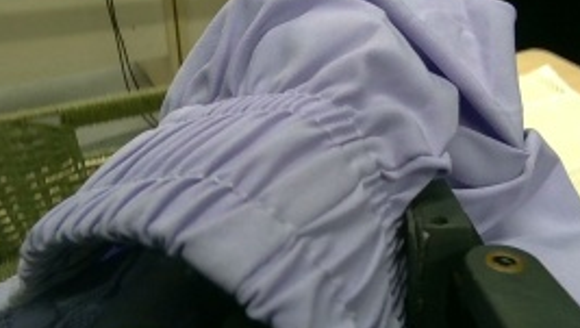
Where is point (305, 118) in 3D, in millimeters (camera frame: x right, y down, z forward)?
(3, -7, 76)

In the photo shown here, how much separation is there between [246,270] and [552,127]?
0.600 m

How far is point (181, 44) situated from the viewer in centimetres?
154.8

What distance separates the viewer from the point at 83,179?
36.8 cm

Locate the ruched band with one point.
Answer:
(285,181)

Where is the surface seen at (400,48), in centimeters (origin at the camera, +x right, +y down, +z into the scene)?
(2.1, -2.2, 8.8)

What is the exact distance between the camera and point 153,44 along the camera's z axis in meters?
1.495

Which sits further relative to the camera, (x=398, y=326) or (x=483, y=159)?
(x=483, y=159)

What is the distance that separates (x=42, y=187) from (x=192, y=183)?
330mm

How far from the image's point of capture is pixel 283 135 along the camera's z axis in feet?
0.239

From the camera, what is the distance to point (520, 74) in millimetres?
663

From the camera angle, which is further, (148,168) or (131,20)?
(131,20)

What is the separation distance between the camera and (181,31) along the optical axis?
1523 millimetres

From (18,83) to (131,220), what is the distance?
149.2 cm

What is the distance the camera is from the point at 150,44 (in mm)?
1492

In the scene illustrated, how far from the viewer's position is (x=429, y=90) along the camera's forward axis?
0.293ft

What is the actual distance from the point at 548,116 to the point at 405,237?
59.2cm

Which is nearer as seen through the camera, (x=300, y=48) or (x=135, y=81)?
(x=300, y=48)
